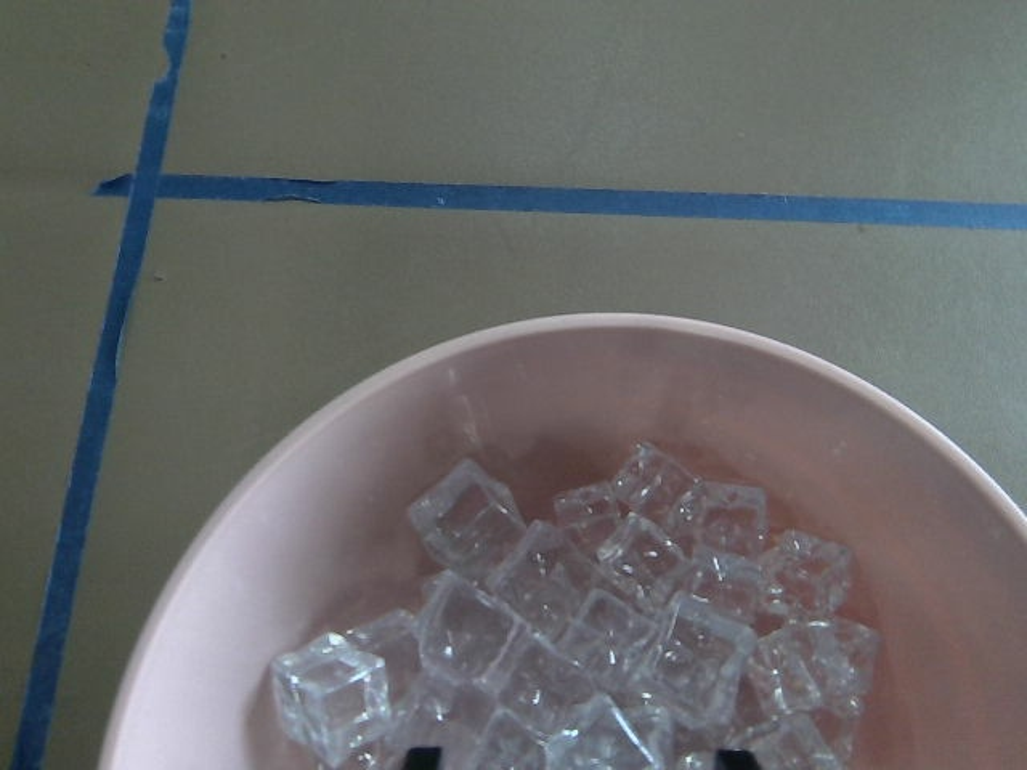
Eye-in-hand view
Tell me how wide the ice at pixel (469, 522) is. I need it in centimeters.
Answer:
Best guess: 3 centimeters.
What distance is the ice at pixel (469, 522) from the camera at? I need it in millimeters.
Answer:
Roughly 211 millimeters from the viewpoint.
